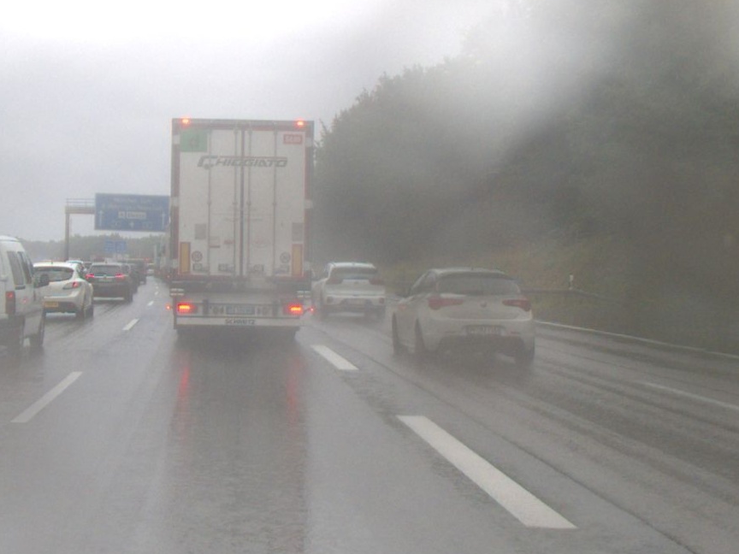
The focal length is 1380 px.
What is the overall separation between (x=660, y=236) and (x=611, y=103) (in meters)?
10.8

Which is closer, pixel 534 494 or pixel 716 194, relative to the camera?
pixel 534 494

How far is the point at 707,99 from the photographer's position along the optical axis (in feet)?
204

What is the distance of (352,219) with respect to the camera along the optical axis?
2507cm

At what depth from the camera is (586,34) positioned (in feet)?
247

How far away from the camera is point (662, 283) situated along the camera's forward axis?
5447cm

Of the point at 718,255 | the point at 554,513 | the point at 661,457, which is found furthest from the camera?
the point at 718,255

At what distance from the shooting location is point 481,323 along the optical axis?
2019 centimetres

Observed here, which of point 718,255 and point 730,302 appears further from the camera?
point 718,255

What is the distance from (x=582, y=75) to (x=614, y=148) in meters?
13.3

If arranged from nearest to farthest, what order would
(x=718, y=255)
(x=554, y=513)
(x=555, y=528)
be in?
(x=555, y=528)
(x=554, y=513)
(x=718, y=255)

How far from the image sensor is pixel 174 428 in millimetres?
24774

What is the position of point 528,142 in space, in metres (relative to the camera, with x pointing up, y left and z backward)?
(7.36, -8.99, -79.71)

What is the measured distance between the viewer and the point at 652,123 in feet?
190

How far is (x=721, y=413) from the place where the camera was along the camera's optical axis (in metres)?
15.0

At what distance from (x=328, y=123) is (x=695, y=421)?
1216 centimetres

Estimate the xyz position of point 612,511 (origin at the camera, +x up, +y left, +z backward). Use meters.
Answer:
(-1.40, -1.51, -8.80)

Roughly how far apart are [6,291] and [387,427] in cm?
748

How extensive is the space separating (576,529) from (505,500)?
82 centimetres

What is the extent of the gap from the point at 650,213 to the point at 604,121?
1009 centimetres

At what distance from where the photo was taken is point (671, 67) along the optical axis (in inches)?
2348

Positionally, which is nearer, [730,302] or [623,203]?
[730,302]

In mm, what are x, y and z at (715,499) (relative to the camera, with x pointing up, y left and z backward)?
(-1400, -2269, -9342)
